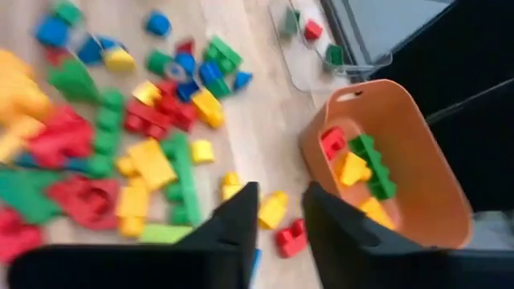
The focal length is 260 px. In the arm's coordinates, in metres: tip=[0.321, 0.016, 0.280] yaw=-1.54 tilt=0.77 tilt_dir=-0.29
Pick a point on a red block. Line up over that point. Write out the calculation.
Red block: at (291, 236)
Going straight down, the gripper lands at: (205, 227)
Error right in the picture ~ 0.129 m
Error up in the picture ~ -0.010 m
Picture right, in the arm's axes = (cos(yaw), sin(yaw)) = (cos(-1.54), sin(-1.54)) = (0.031, -1.000)
Picture up, in the arm's axes = (-sin(yaw), cos(yaw)) = (1.000, 0.031)
Move = error right * picture right + error up * picture up = 0.129 * (0.031, -1.000) + (-0.010) * (1.000, 0.031) = (-0.006, -0.129) m
Goal = tip + move = (0.321, 0.016) + (-0.006, -0.129) = (0.315, -0.113) m
Length of the move = sqrt((-0.006)**2 + (-0.129)**2) = 0.129 m
Lined up to begin with (within 0.02 m)? 0.129 >= 0.02, so no
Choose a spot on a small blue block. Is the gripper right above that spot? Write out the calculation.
Small blue block: at (52, 35)
Going straight down, the gripper lands at: (205, 227)
Error right in the picture ~ -0.242 m
Error up in the picture ~ 0.256 m
Picture right, in the arm's axes = (cos(yaw), sin(yaw)) = (cos(-1.54), sin(-1.54)) = (0.031, -1.000)
Picture up, in the arm's axes = (-sin(yaw), cos(yaw)) = (1.000, 0.031)
Move = error right * picture right + error up * picture up = -0.242 * (0.031, -1.000) + 0.256 * (1.000, 0.031) = (0.248, 0.250) m
Goal = tip + move = (0.321, 0.016) + (0.248, 0.250) = (0.569, 0.266) m
Length of the move = sqrt(0.248**2 + 0.250**2) = 0.352 m
Lined up (within 0.02 m)? 0.352 >= 0.02, so no
